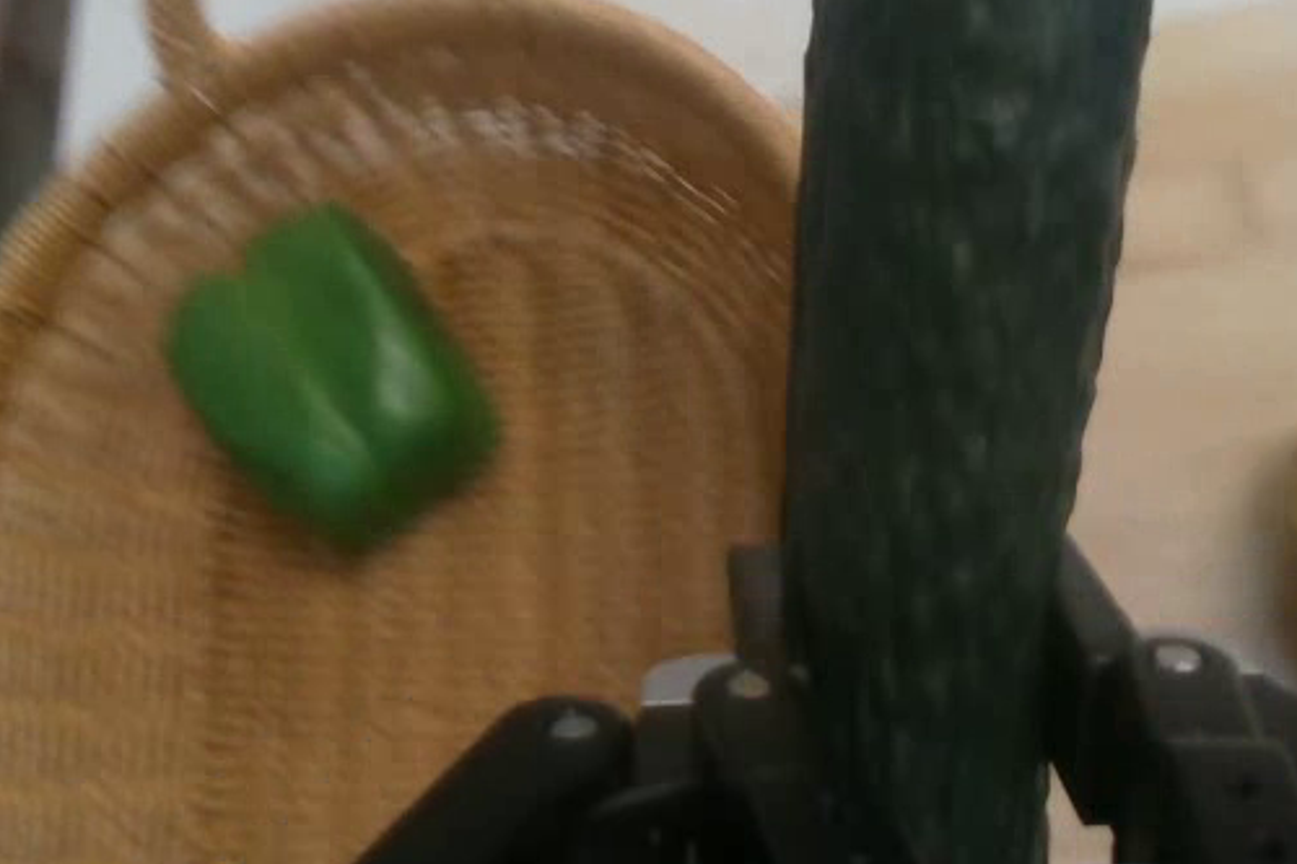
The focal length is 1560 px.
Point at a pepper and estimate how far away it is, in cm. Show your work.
Pixel: (333, 408)
Opposite edges: (242, 259), (422, 513)
Span in the image = sqrt((422 - 242)**2 + (513 - 259)**2) = 311 px
Real span ~ 8.3 cm
Distance = focal length * real span / span in the image = 1560 * 8.3 / 311 = 41.6 cm
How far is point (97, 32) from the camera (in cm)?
57.2
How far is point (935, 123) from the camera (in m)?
0.138
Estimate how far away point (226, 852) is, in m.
0.430
